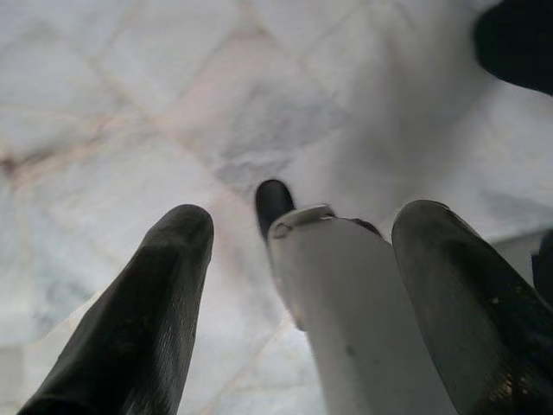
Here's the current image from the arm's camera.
- Measure how much further back the point at 92,28 is relative to the point at 486,299. In inches, please.
- Roughly 20.9 in farther from the camera.
- Measure how much further back the point at 244,181 is relative to the point at 433,281. In inches, please.
- Roughly 21.9 in farther from the camera.
- Is the gap between the camera and the point at 117,182 smaller than 60 in? Answer yes or no.
- yes
